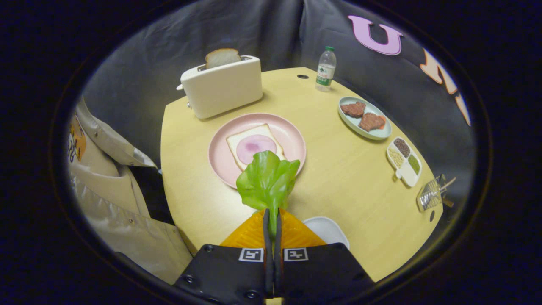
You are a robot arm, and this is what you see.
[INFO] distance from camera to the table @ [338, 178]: 28.3 centimetres
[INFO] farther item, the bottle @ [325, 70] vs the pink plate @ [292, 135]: the bottle
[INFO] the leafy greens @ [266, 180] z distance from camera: 14.9 centimetres
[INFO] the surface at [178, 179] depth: 26.5 centimetres
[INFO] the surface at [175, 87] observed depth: 47.9 centimetres
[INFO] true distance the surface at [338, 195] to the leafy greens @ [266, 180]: 19.2 centimetres
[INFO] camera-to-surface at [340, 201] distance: 25.4 centimetres
